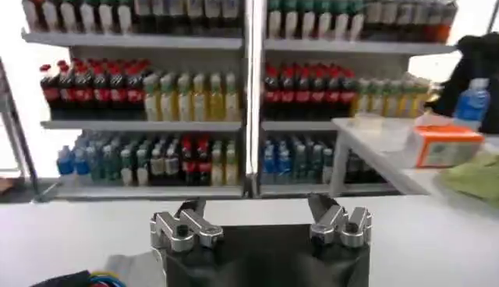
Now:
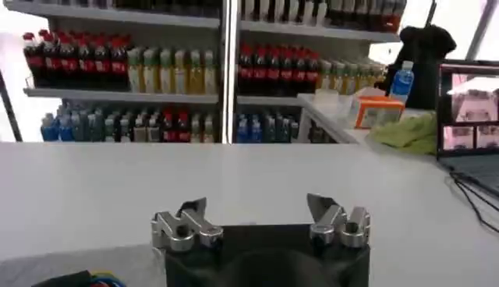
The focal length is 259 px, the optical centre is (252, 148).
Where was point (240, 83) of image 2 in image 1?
[265, 108]
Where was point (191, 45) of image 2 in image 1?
[211, 69]
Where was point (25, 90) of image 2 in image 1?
[42, 123]
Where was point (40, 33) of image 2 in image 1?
[58, 64]
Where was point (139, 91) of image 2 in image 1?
[156, 120]
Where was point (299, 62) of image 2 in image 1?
[332, 81]
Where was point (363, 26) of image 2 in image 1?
[406, 38]
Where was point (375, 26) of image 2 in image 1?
[420, 38]
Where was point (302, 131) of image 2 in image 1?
[339, 161]
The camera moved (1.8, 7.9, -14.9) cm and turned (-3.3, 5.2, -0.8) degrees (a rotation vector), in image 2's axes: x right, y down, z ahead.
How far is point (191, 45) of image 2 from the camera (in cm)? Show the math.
In image 1: (211, 69)
Lens distortion: small
With the camera's turn undone = (211, 69) rotated by (3.3, -5.2, 0.8) degrees = (187, 50)
Shift in y = 50 - 45 = 5 px, too small to triangulate
Depth ≈ 154.6 cm
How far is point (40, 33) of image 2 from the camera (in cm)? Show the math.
In image 1: (58, 64)
Lens distortion: small
With the camera's turn undone = (58, 64) rotated by (3.3, -5.2, 0.8) degrees = (15, 37)
Shift in x = 15 - 40 = -25 px
Pixels from centre = 15 - 252 = -237 px
Depth = (focal length · move right - pixels from centre · move ahead) / shift = (259 · 1.8 - (-237) · (-14.9)) / (-25) = (466.2 - 3531.3) / (-25) = -3065.1 / (-25) = 122.6 cm
